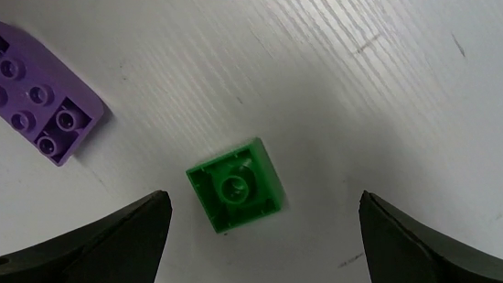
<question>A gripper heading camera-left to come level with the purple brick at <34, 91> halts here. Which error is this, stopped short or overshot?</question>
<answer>Stopped short</answer>
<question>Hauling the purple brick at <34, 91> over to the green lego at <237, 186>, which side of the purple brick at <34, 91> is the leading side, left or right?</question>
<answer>Right</answer>
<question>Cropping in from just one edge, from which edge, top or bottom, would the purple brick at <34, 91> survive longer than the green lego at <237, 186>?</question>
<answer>Bottom</answer>
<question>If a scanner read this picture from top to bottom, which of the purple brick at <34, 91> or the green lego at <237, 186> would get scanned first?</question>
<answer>The purple brick</answer>
